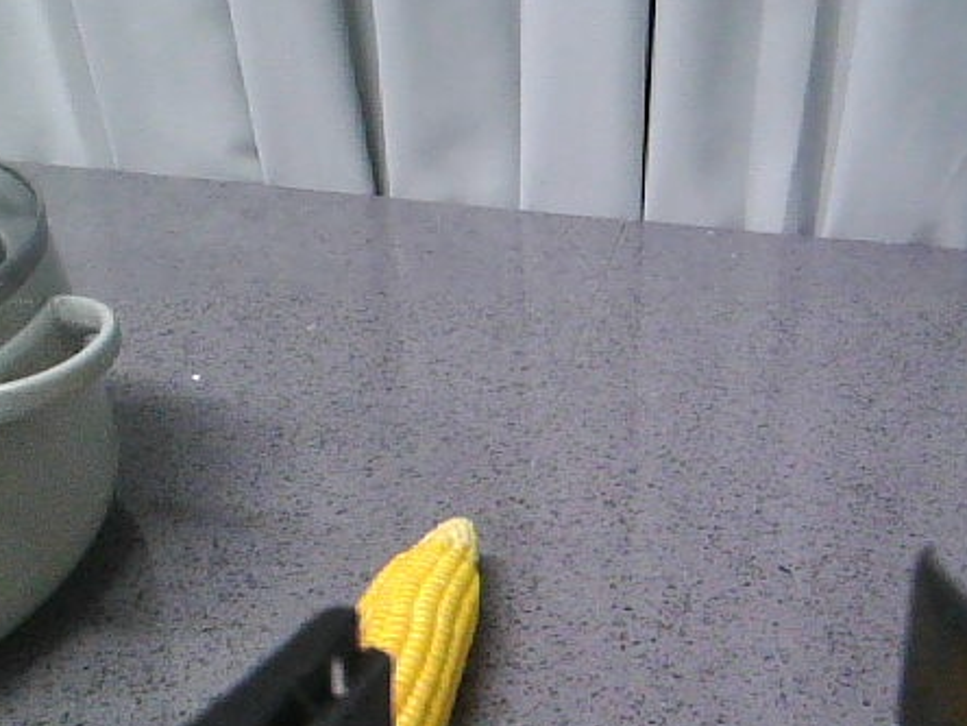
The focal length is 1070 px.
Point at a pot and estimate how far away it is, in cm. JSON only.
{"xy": [25, 445], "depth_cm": 37.6}
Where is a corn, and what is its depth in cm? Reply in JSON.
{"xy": [417, 613], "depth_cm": 37.1}
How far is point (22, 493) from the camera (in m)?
0.380
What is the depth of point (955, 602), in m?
0.106
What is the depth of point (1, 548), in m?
0.376
